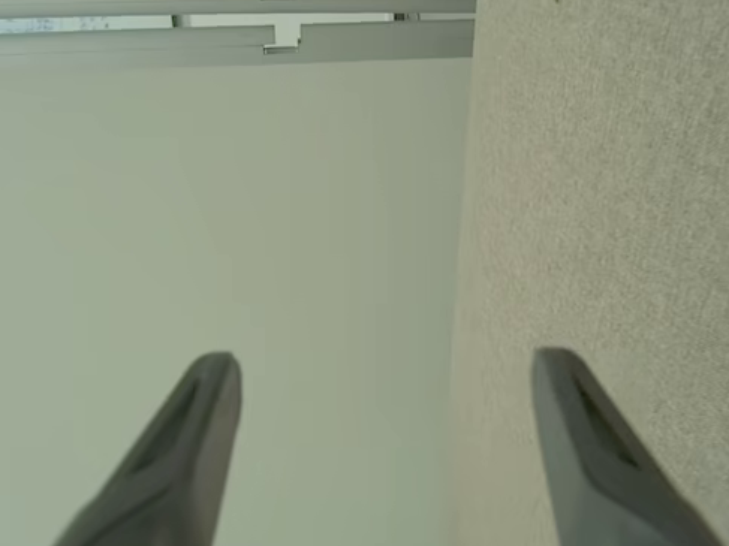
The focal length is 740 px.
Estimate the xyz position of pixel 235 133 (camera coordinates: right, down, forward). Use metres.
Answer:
(-0.138, -0.149, 0.807)

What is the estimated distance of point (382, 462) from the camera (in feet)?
3.44

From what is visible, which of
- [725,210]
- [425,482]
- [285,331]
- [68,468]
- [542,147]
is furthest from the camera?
[425,482]

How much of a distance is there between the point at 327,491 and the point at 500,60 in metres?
0.81

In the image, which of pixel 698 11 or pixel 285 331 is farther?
pixel 285 331

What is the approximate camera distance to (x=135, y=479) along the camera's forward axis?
0.271ft

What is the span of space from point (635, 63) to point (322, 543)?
1.01 m

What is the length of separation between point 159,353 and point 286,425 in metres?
0.20

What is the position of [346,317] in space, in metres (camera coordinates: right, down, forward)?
(-0.022, 0.058, 0.928)

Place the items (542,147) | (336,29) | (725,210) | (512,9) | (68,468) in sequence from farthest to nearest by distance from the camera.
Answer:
1. (68,468)
2. (336,29)
3. (512,9)
4. (542,147)
5. (725,210)

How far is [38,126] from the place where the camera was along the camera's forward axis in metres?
0.78

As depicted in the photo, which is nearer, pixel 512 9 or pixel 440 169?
pixel 512 9

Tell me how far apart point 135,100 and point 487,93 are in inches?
18.94

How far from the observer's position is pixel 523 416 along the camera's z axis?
1.214 ft

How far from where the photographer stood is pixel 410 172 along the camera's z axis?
0.85 metres

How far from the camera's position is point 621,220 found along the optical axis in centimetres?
25.5

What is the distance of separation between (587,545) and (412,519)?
42.62 inches

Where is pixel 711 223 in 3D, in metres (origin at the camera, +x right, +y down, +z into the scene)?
(0.097, -0.014, 0.207)

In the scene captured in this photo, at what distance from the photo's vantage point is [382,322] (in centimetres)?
93.5

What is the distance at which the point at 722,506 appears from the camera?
0.21 metres

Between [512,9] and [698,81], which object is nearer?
[698,81]

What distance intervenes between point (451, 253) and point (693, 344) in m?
0.68

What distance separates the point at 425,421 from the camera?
1.02 metres
